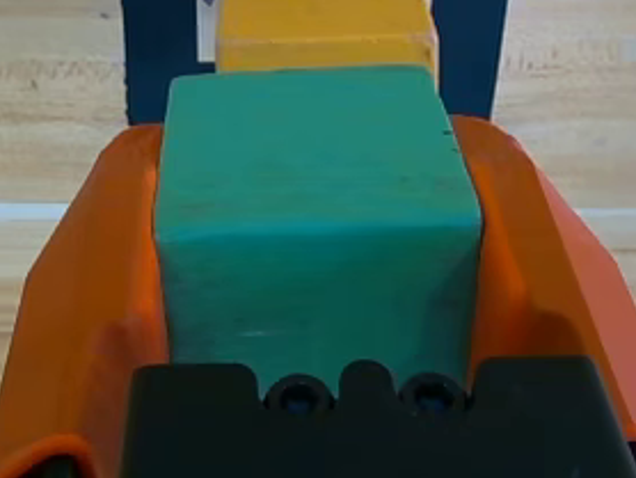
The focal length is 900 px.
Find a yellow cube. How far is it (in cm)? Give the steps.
Pixel: (309, 12)
Endpoints: (221, 13), (432, 17)
Size in pixels = √((432 − 221)² + (17 − 13)²) = 211 px
True size ≈ 3.8 cm
Depth = focal length × true size / size in pixels = 900 × 3.8 / 211 = 16.2 cm
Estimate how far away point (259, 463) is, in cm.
7.1
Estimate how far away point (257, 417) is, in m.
0.075
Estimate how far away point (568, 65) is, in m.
0.243
